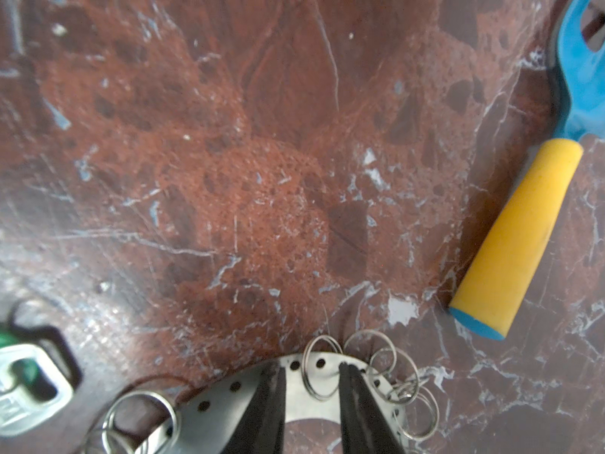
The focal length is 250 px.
closer to viewer the point at column 32, row 48 vs the point at column 460, row 400: The point at column 32, row 48
camera-nearest of the point at column 352, row 191 and the point at column 31, row 40: The point at column 31, row 40
depth at the point at column 148, row 270: 8 cm
depth to the point at column 262, row 219: 9 cm
the point at column 173, row 118 z-depth: 8 cm
the point at column 31, row 40 to the point at column 148, row 270 straight line: 6 cm
distance between the point at column 460, row 400 and the point at column 173, row 118: 20 cm
